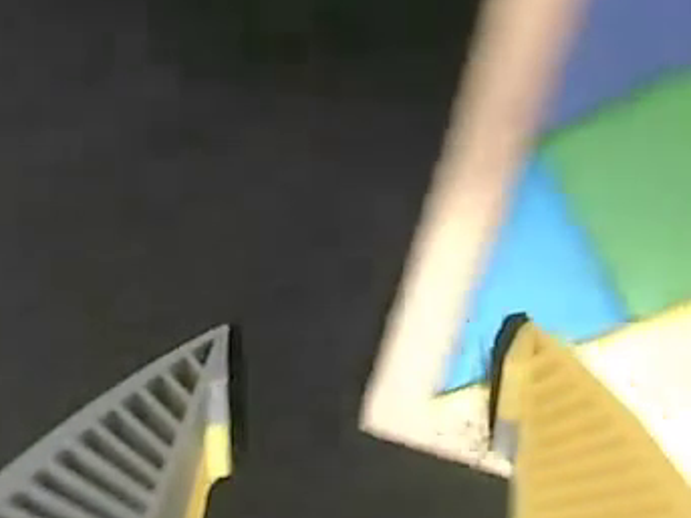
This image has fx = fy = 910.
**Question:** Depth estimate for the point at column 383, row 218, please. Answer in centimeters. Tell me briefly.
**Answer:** Roughly 15.4cm from the viewpoint.

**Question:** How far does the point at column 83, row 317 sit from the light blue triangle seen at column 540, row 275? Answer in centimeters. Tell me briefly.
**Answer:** 8.2cm or so.

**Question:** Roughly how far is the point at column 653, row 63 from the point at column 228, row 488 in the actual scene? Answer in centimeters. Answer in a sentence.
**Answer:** They're about 10.9cm apart.

